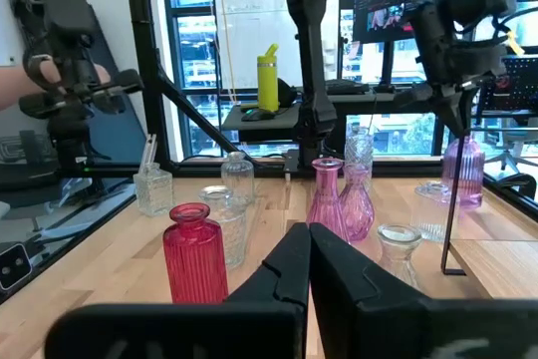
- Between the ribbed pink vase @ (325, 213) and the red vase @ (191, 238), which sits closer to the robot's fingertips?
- The red vase.
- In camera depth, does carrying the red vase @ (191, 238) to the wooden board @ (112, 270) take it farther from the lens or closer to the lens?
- Farther.
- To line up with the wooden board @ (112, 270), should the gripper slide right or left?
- Left.
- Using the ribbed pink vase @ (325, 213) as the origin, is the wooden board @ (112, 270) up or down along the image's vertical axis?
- Down.
